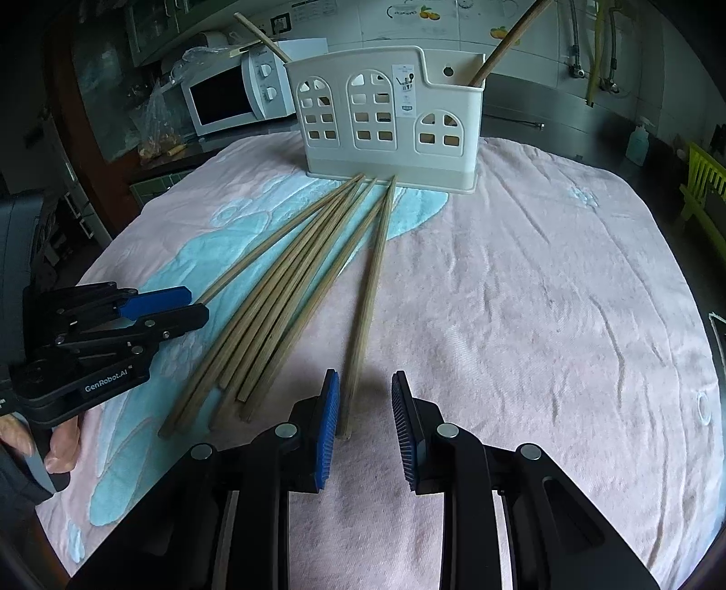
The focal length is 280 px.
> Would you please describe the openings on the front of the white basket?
The front has arched, window-like cutouts divided into small openings.
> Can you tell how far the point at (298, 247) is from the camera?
8.3 inches
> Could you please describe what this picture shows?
Several thin wooden sticks lie on a pale pink and light blue cloth in front of a white plastic basket, with black grippers reaching in and a kitchen in the background.
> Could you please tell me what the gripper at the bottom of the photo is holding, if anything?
Nothing; its jaws are open.
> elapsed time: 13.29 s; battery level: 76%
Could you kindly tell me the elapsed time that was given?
The elapsed time given is 13.29 s.
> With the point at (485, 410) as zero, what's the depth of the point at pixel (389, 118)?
3.6 inches
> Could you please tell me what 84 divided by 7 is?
84 divided by 7 is 12.
